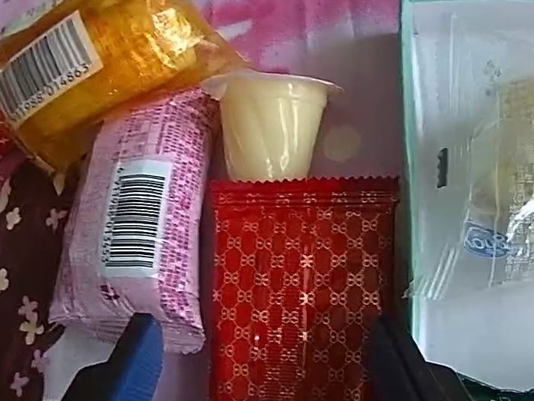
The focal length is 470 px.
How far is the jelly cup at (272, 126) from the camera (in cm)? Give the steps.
Real size ≈ 3.5 cm
Endpoints: (272, 73), (272, 181)
Apparent size = 181 − 73 = 108 px
Distance from the camera = focal length × real size ÷ apparent size = 470 × 3.5 ÷ 108 = 15.2 cm
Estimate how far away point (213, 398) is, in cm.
13.3
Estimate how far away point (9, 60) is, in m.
0.15
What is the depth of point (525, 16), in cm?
15.0
